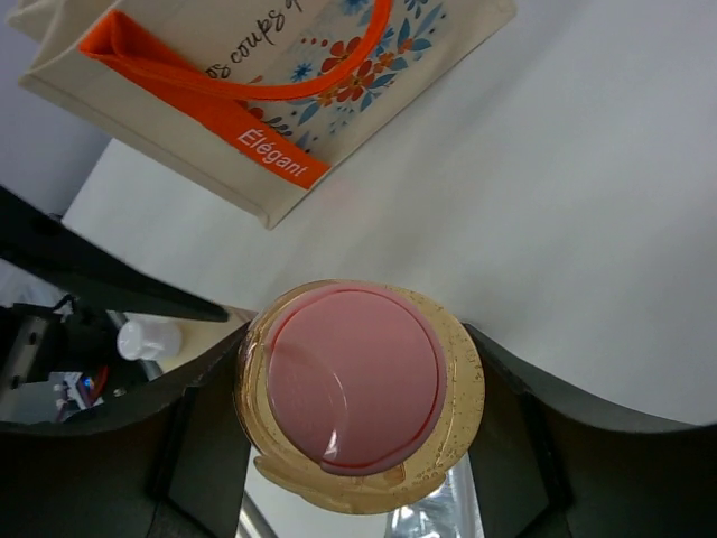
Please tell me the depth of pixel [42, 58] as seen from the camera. 11.8in.
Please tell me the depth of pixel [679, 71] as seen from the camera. 13.7in.
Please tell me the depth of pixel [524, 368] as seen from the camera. 3.9in.
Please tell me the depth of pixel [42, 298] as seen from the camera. 26.9in.
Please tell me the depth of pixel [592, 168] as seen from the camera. 14.3in.
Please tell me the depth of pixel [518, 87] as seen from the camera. 16.0in.
